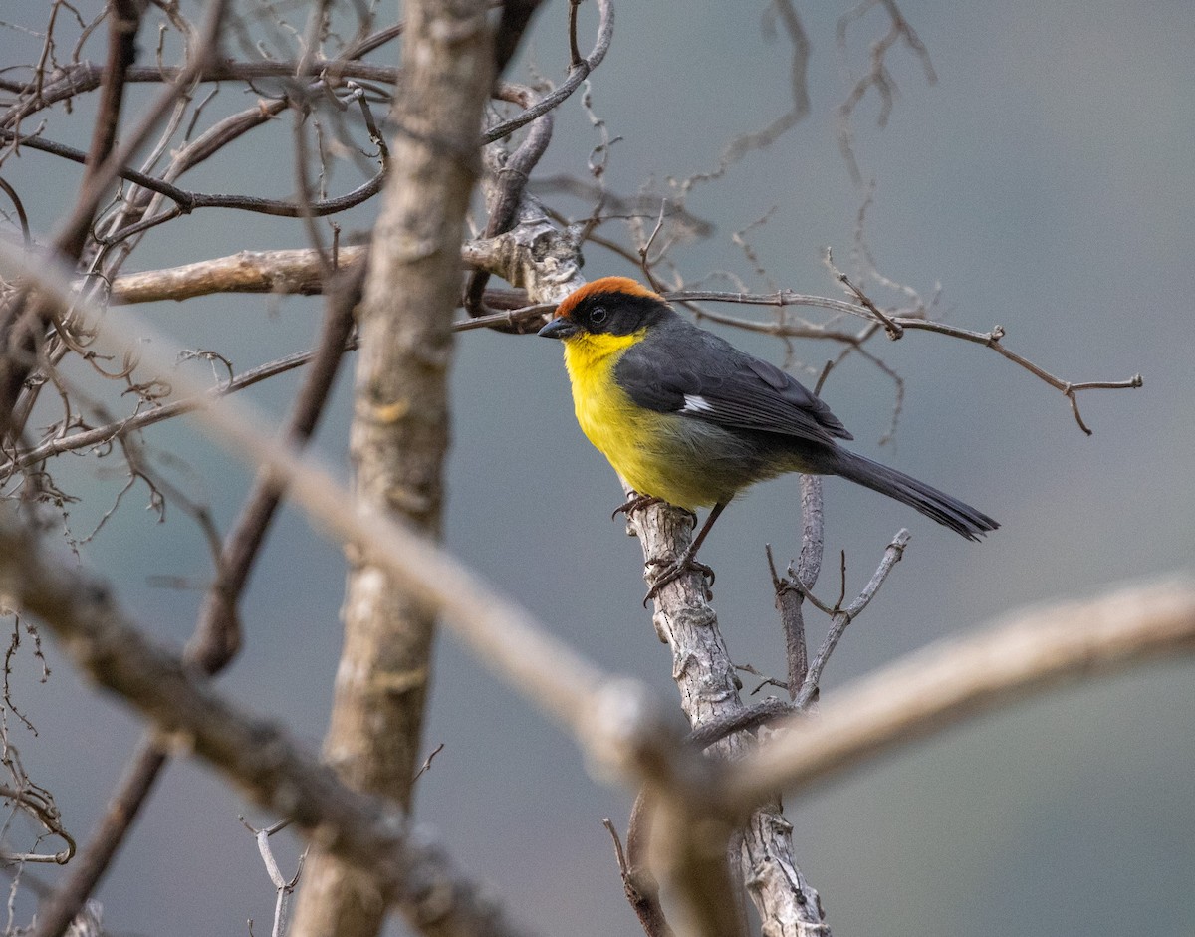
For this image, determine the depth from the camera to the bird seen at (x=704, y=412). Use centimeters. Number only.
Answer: 60
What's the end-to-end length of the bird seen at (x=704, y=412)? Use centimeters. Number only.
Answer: 17
